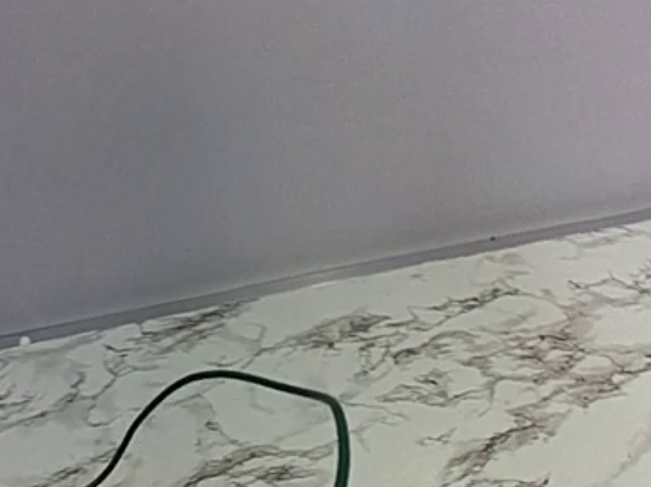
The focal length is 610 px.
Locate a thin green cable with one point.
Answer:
(343,475)

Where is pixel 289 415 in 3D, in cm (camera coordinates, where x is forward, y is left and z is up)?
(51.7, 3.1, -14.9)

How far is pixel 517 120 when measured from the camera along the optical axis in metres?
0.611

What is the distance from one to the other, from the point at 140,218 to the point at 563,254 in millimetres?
457

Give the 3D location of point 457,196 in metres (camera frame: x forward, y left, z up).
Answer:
(0.654, -0.143, 0.052)

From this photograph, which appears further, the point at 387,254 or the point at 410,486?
the point at 387,254

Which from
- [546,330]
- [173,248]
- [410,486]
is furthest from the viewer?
[173,248]

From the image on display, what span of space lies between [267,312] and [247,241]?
7.6 centimetres

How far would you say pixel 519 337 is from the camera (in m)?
0.567

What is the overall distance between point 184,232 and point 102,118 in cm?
14.8

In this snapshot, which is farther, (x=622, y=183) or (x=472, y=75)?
(x=622, y=183)

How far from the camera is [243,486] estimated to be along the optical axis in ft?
1.523

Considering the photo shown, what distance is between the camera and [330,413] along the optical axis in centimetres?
51.3

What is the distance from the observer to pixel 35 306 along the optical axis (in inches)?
24.35

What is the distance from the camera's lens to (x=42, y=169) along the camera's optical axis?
1.731ft

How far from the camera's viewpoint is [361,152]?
1.955ft

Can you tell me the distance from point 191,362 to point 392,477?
22.5 cm

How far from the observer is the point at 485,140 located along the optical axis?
0.617m
